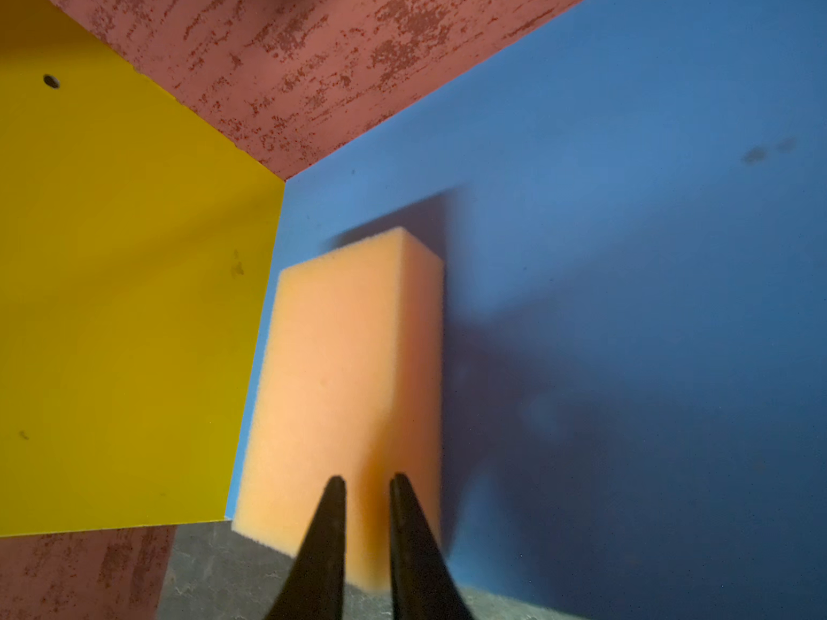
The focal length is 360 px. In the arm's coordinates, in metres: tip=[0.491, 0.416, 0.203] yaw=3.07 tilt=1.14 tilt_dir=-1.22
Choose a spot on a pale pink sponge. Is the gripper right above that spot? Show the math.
Pale pink sponge: at (348, 387)
Where the gripper would land: (365, 496)
Error right in the image ~ -0.006 m
Error up in the image ~ 0.029 m
Image right, in the arm's axes = (cos(yaw), sin(yaw)) = (cos(3.07), sin(3.07)) = (-0.997, 0.072)
Image up, in the arm's axes = (-sin(yaw), cos(yaw)) = (-0.072, -0.997)
Move = error right * image right + error up * image up = -0.006 * (-0.997, 0.072) + 0.029 * (-0.072, -0.997) = (0.004, -0.029) m
Goal = tip + move = (0.491, 0.416) + (0.004, -0.029) = (0.495, 0.387) m
Length of the move = sqrt(0.004**2 + (-0.029)**2) = 0.029 m
Lined up (within 0.02 m)? 0.029 >= 0.02, so no
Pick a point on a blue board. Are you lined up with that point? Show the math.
Blue board: at (648, 162)
Where the gripper would land: (365, 496)
Error right in the image ~ 0.087 m
Error up in the image ~ 0.085 m
Image right, in the arm's axes = (cos(yaw), sin(yaw)) = (cos(3.07), sin(3.07)) = (-0.997, 0.072)
Image up, in the arm's axes = (-sin(yaw), cos(yaw)) = (-0.072, -0.997)
Move = error right * image right + error up * image up = 0.087 * (-0.997, 0.072) + 0.085 * (-0.072, -0.997) = (-0.093, -0.078) m
Goal = tip + move = (0.491, 0.416) + (-0.093, -0.078) = (0.398, 0.338) m
Length of the move = sqrt((-0.093)**2 + (-0.078)**2) = 0.121 m
Lined up (within 0.02 m)? 0.121 >= 0.02, so no
